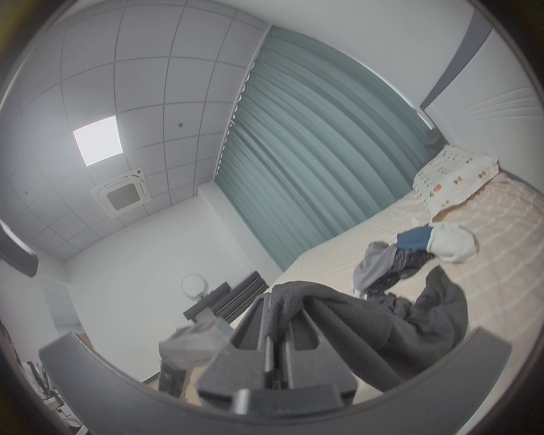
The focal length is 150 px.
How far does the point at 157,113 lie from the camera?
133.4cm

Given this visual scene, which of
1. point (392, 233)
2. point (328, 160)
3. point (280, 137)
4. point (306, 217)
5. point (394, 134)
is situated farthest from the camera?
point (306, 217)

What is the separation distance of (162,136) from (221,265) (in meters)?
2.672

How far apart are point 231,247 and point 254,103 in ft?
9.526

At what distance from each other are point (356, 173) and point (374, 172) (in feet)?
0.652

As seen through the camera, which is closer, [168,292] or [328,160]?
[328,160]

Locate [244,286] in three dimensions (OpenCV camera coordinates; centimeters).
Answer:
(-53.1, 138.7, 275.7)

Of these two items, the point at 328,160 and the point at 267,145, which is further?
the point at 267,145

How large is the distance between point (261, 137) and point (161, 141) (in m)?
1.544

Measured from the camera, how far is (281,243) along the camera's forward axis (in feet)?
9.328

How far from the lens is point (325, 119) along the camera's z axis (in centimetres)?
139.3

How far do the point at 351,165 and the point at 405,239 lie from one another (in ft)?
4.101

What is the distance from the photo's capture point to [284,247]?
282.3 cm

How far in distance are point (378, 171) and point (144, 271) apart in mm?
4179

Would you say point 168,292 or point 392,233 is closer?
point 392,233

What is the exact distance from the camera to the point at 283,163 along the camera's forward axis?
2036mm

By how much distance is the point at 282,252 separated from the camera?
2931 millimetres

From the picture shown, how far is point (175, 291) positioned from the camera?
8.011 feet

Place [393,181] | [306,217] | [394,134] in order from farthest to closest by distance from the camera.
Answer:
[306,217] → [393,181] → [394,134]

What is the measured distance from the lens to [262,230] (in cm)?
306.2

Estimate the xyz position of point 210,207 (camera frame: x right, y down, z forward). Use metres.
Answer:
(-1.423, -0.237, 3.256)

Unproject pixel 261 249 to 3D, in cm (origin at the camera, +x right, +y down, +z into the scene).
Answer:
(-21.4, 72.0, 327.0)

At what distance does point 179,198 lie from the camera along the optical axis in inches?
124.25
